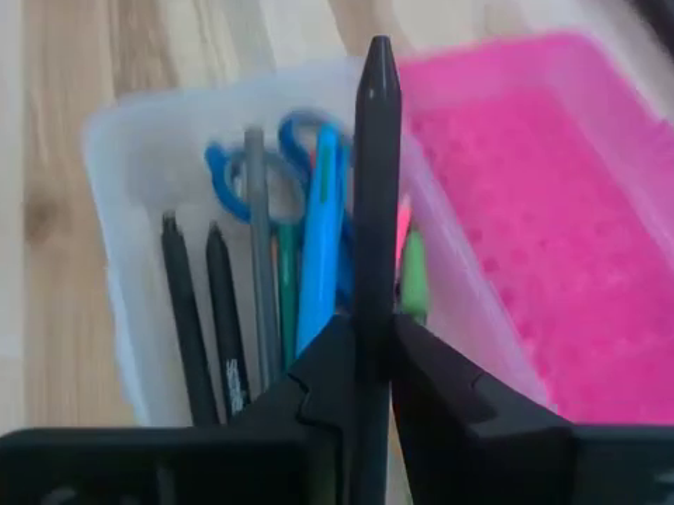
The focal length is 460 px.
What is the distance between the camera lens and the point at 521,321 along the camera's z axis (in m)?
0.21

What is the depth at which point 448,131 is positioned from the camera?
0.829ft

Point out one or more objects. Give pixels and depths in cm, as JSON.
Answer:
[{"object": "dark pen", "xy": [374, 197], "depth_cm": 9.6}, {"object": "blue scissor handles", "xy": [219, 178], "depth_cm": 19.7}]

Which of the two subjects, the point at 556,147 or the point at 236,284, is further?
the point at 556,147

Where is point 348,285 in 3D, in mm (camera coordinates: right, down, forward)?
(5, 14, 188)

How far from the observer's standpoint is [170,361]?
18.2 cm

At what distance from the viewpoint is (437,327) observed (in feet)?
0.65

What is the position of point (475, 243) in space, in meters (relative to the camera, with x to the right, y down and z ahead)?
(0.067, -0.004, 0.226)

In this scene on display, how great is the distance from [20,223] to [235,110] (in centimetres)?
10.8

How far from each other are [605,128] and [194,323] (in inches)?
9.45

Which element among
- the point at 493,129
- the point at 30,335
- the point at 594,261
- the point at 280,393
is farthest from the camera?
the point at 493,129

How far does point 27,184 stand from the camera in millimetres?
203

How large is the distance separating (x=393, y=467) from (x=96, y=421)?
115 mm

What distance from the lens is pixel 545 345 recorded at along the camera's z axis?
20.9cm

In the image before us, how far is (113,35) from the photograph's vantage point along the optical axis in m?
0.25

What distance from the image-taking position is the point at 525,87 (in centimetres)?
27.3

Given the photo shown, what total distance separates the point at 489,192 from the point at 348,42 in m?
0.12

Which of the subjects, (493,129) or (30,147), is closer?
(30,147)
